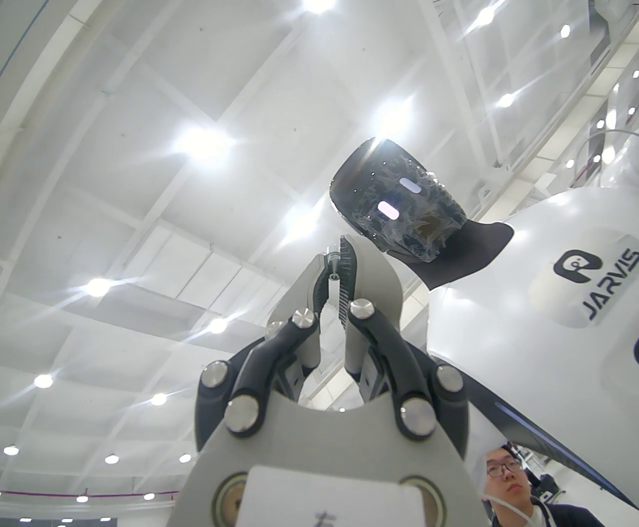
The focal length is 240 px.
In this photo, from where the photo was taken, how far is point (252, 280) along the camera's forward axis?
319.7 centimetres

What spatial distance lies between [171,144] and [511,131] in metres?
4.573

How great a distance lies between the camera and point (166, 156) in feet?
7.030

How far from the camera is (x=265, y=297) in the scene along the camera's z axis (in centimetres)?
343.6

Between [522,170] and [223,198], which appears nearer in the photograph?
[223,198]

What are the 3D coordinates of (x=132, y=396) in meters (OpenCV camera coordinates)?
(-2.936, 2.176, 3.338)

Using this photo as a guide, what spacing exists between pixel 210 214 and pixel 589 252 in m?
2.864

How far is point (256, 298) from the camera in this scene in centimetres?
337.3

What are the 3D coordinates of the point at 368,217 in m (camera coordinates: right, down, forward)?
(0.069, -0.057, 0.392)

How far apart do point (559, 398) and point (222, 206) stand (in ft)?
9.302

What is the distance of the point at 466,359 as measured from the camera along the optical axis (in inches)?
10.35

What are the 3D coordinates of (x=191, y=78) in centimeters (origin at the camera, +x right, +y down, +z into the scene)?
(-115.6, -149.0, 193.5)

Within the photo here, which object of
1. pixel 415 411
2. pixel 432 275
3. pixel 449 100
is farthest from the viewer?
pixel 449 100

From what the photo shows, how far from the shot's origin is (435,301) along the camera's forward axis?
1.151 feet

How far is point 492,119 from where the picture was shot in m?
3.299

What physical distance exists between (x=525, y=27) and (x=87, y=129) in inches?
194.64

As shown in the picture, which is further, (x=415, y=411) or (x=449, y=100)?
(x=449, y=100)

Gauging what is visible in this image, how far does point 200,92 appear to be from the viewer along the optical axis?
6.586 ft

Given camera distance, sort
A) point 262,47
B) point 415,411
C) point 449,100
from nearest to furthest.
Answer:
point 415,411 < point 262,47 < point 449,100

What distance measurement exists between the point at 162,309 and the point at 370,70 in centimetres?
369.3

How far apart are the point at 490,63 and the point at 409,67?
48.05 inches

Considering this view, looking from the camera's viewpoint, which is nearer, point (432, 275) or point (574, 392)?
point (574, 392)

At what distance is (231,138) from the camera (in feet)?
7.568
